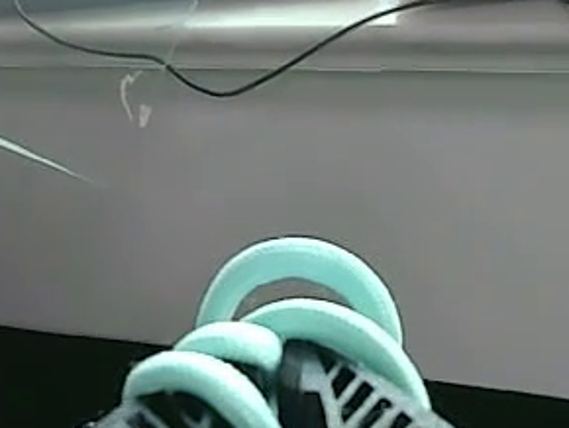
From the viewpoint of this photo, the white ledge at (475, 46) is 15.6 inches away.
The picture puts the spot at pixel (399, 87) at a depth of 16.8 inches.
The spot at pixel (205, 228) sits 20.5 inches from the camera.
As far as I can tell, the spot at pixel (103, 93) is 18.9 inches from the camera.
The camera is separated from the spot at pixel (118, 250) by 21.8 inches.
Measured from the camera, the spot at pixel (214, 158) is 19.2 inches away.
Along the camera's viewing axis, the spot at pixel (546, 279) is 18.6 inches out.
From the lens, the spot at pixel (540, 160) is about 17.0 inches away.
